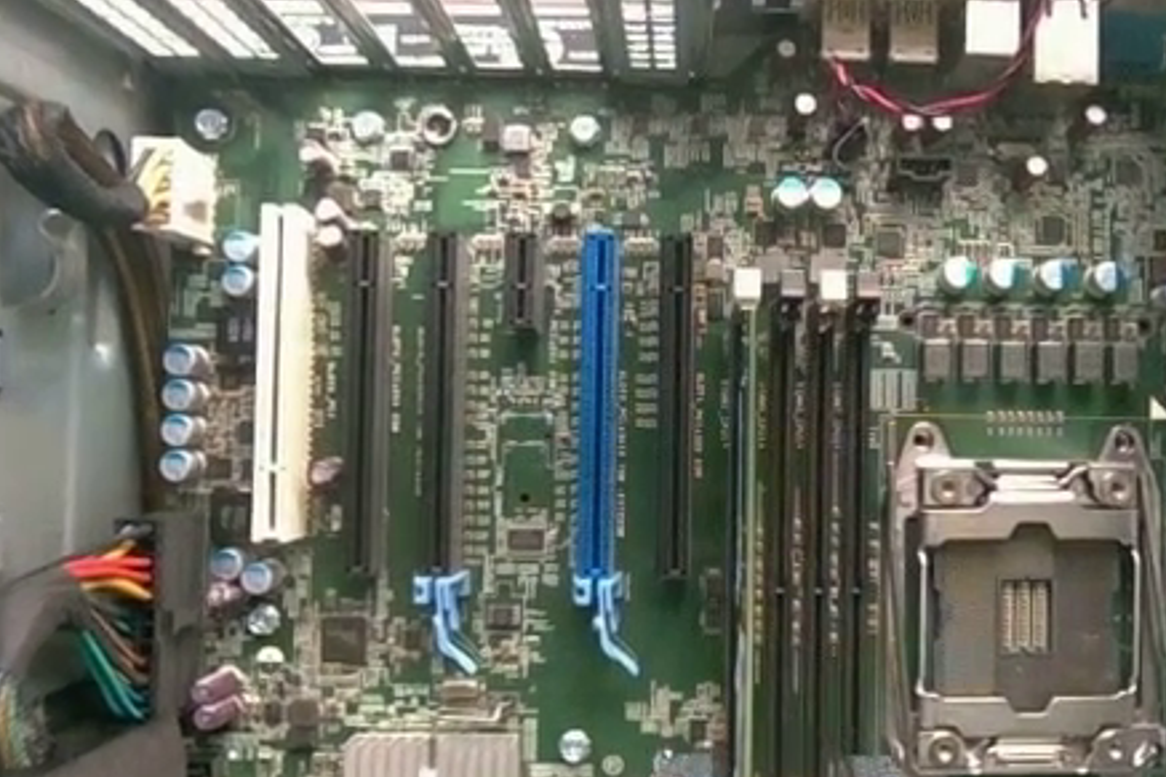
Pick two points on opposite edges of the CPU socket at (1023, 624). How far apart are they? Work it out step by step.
Physical span ~ 8.5 cm
Opposite edges: (1022, 774), (1026, 459)
Span in pixels = sqrt((1026 - 1022)**2 + (774 - 459)**2) = 315 px
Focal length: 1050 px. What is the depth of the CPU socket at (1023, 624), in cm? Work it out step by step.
Distance = focal length * physical span / span in pixels = 1050 * 8.5 / 315 = 28.3 cm
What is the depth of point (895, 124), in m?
0.289
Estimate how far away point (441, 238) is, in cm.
27.6
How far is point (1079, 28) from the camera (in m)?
0.264
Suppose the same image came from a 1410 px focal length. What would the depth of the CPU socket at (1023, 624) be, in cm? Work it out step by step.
Distance = focal length * physical span / span in pixels = 1410 * 8.5 / 315 = 38.0 cm
